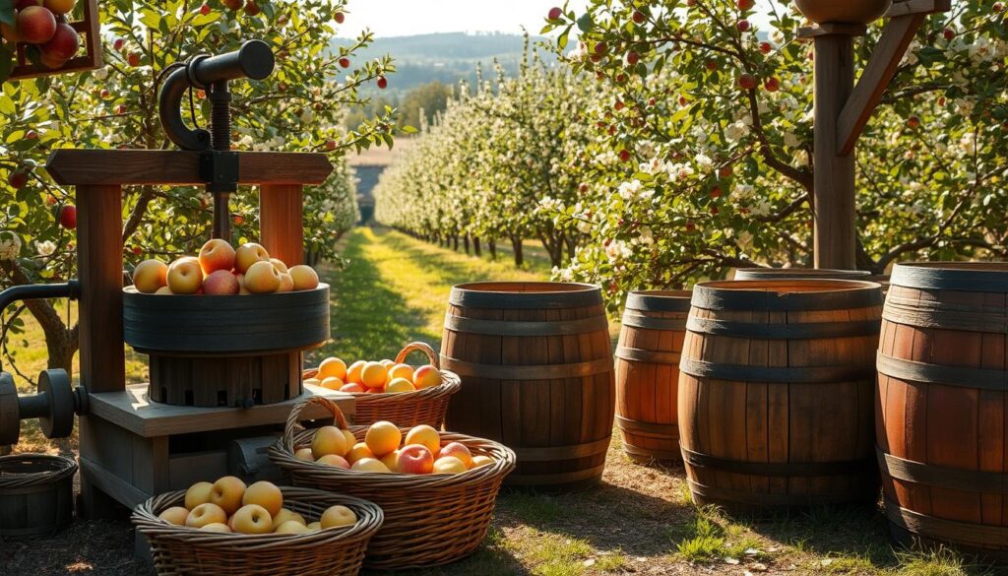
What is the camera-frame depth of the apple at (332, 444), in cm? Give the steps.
Opposite edges: (311, 442), (352, 442)
Real span across the line of sight ≈ 16.5 cm
Span in the image = 352 − 311 = 41 px
Focal length ≈ 1060 px
Depth = focal length × real span / span in the image = 1060 × 16.5 / 41 = 426.6 cm
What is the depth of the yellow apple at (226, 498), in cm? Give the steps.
Opposite edges: (213, 482), (242, 504)
Real span across the line of sight ≈ 12.9 cm
Span in the image = √((242 − 213)² + (504 − 482)²) = 36 px
Depth = focal length × real span / span in the image = 1060 × 12.9 / 36 = 379.8 cm
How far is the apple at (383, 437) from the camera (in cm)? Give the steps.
Opposite edges: (364, 439), (402, 439)
Real span across the line of sight ≈ 15.3 cm
Span in the image = 402 − 364 = 38 px
Depth = focal length × real span / span in the image = 1060 × 15.3 / 38 = 426.8 cm
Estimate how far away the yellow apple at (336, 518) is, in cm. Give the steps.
Opposite edges: (319, 521), (356, 515)
Real span across the line of sight ≈ 13.2 cm
Span in the image = √((356 − 319)² + (521 − 515)²) = 37 px
Depth = focal length × real span / span in the image = 1060 × 13.2 / 37 = 378.2 cm
